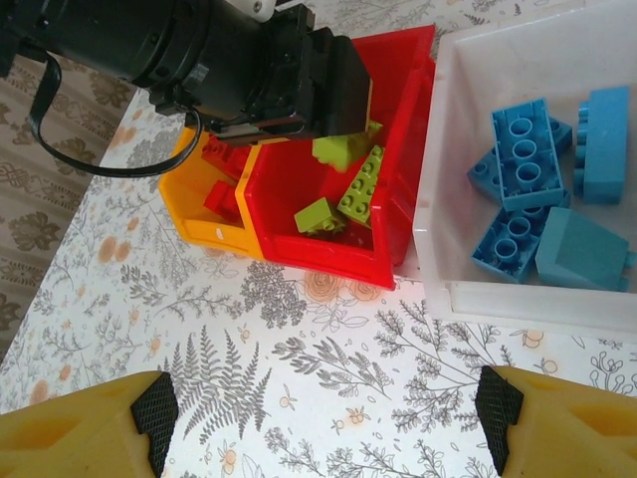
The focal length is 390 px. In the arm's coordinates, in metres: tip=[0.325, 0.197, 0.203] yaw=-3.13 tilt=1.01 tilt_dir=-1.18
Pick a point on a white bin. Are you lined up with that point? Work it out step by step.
White bin: pixel (571, 49)
Going straight down, the gripper lands at: (480, 413)
Offset right in the image ≈ 0.103 m
Offset up in the image ≈ 0.198 m
Image right, in the arm's axes = (cos(yaw), sin(yaw)) = (cos(-3.13), sin(-3.13)) = (-1.000, -0.012)
Image up, in the arm's axes = (-sin(yaw), cos(yaw)) = (0.012, -1.000)
Move = offset right × image right + offset up × image up = 0.103 × (-1.000, -0.012) + 0.198 × (0.012, -1.000) = (-0.101, -0.199) m
Goal = tip + move = (0.325, 0.197) + (-0.101, -0.199) = (0.224, -0.002) m
Distance to move = √((-0.101)² + (-0.199)²) = 0.223 m
Lined up (within 0.02 m)? 0.223 ≥ 0.02, so no
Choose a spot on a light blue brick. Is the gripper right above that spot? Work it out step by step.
Light blue brick: pixel (530, 173)
Going straight down, the gripper lands at: (480, 413)
Offset right in the image ≈ 0.061 m
Offset up in the image ≈ 0.126 m
Image right, in the arm's axes = (cos(yaw), sin(yaw)) = (cos(-3.13), sin(-3.13)) = (-1.000, -0.012)
Image up, in the arm's axes = (-sin(yaw), cos(yaw)) = (0.012, -1.000)
Move = offset right × image right + offset up × image up = 0.061 × (-1.000, -0.012) + 0.126 × (0.012, -1.000) = (-0.059, -0.127) m
Goal = tip + move = (0.325, 0.197) + (-0.059, -0.127) = (0.266, 0.070) m
Distance to move = √((-0.059)² + (-0.127)²) = 0.140 m
Lined up (within 0.02 m)? 0.140 ≥ 0.02, so no
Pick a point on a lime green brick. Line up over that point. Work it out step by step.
Lime green brick: pixel (319, 216)
Going straight down, the gripper lands at: (480, 413)
Offset right in the image ≈ -0.089 m
Offset up in the image ≈ 0.147 m
Image right, in the arm's axes = (cos(yaw), sin(yaw)) = (cos(-3.13), sin(-3.13)) = (-1.000, -0.012)
Image up, in the arm's axes = (-sin(yaw), cos(yaw)) = (0.012, -1.000)
Move = offset right × image right + offset up × image up = -0.089 × (-1.000, -0.012) + 0.147 × (0.012, -1.000) = (0.091, -0.146) m
Goal = tip + move = (0.325, 0.197) + (0.091, -0.146) = (0.416, 0.051) m
Distance to move = √(0.091² + (-0.146)²) = 0.172 m
Lined up to begin with (within 0.02 m)? 0.172 ≥ 0.02, so no
